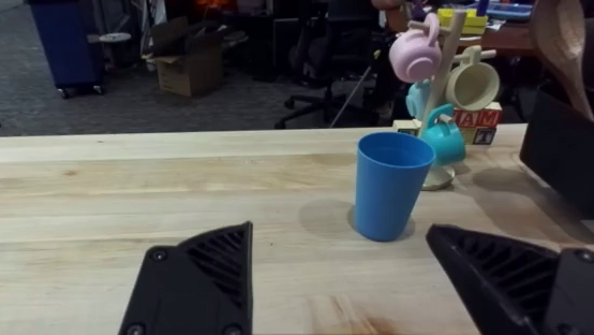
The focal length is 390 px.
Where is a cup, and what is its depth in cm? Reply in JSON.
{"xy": [389, 186], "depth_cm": 38.2}
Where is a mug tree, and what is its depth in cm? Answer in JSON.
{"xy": [441, 98], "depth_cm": 48.1}
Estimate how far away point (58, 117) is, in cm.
245.0
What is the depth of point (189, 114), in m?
2.45
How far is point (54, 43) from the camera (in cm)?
256.8
